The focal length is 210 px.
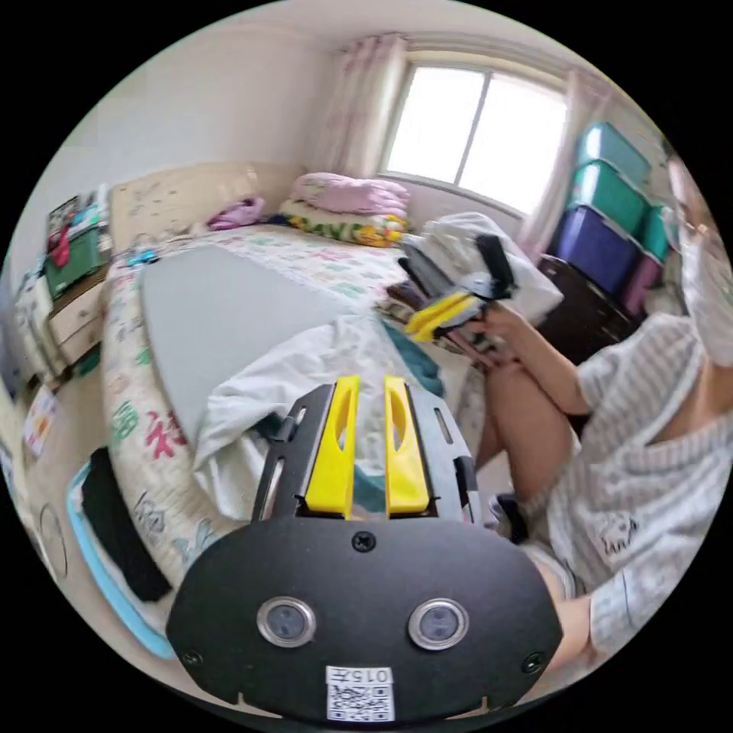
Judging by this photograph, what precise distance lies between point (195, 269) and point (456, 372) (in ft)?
3.21

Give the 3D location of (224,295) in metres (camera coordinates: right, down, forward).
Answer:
(-0.402, -0.215, 0.493)

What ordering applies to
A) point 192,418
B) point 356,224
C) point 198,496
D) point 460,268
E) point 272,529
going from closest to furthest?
point 272,529 < point 198,496 < point 192,418 < point 460,268 < point 356,224

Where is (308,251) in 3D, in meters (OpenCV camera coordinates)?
(-0.285, -0.579, 0.902)

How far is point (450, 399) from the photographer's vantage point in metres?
0.37

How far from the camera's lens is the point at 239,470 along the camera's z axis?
214 millimetres

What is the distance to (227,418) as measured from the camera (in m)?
0.25

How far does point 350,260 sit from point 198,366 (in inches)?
30.75

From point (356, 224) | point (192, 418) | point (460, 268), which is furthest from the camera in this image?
point (356, 224)

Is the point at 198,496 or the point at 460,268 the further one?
the point at 460,268

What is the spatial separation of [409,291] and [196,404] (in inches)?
22.38

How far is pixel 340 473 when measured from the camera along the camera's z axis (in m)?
0.07

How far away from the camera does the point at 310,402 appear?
0.10m

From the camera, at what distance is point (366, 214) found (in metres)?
1.09

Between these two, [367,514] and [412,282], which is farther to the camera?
[412,282]

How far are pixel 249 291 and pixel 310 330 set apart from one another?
10.87 inches

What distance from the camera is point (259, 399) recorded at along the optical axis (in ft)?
0.96

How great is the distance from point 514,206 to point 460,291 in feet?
5.42

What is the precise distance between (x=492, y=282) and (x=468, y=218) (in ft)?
1.07

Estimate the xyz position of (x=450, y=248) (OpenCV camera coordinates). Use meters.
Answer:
(0.202, -0.306, 0.451)

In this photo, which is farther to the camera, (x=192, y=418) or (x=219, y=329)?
(x=219, y=329)

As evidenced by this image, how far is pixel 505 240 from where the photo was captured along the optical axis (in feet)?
1.52

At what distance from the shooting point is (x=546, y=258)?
2.866ft
